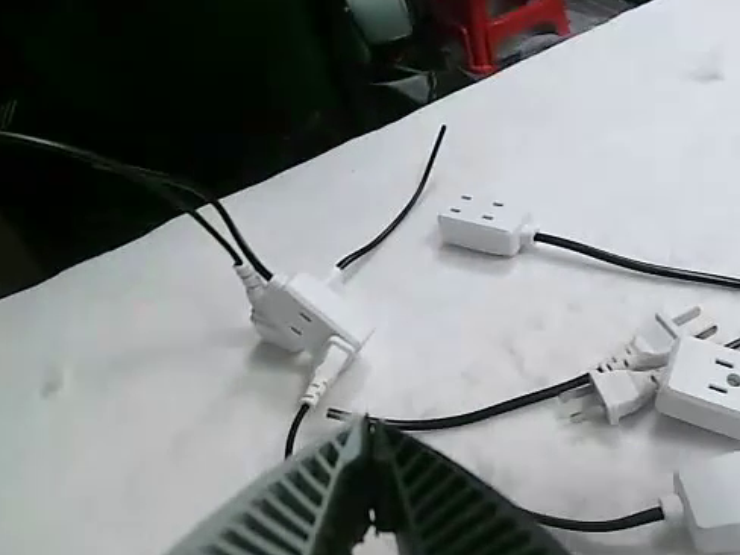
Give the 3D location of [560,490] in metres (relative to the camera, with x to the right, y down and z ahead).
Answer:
(0.077, 0.087, 0.271)

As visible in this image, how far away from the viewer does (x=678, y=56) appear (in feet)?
1.57

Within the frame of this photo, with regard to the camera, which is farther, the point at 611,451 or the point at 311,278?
the point at 311,278

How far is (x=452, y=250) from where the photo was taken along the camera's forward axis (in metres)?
0.40

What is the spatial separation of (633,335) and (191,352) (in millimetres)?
244

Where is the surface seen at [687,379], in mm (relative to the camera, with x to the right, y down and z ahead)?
(125, 40, 261)

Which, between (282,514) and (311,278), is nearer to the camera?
(282,514)

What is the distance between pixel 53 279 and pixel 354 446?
45.2 cm

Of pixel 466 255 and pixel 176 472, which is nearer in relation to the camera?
pixel 176 472

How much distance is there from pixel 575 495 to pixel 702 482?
0.165 feet

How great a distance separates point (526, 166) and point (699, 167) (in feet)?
0.34

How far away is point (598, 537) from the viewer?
253 millimetres

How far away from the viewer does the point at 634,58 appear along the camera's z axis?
0.49 metres

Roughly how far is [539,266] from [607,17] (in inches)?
80.93

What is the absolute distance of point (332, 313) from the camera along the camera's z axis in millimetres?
340

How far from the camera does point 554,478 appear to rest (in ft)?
0.91

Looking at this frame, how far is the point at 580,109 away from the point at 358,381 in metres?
0.26

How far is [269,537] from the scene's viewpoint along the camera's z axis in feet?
0.31

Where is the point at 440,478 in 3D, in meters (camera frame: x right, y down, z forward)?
(0.011, 0.032, 0.109)

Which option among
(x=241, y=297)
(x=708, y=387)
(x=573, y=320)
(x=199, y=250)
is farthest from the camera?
(x=199, y=250)

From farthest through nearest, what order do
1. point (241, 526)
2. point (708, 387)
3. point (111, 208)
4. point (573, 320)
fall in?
point (111, 208), point (573, 320), point (708, 387), point (241, 526)

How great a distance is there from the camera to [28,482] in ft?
1.20

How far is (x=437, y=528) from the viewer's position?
0.10 metres
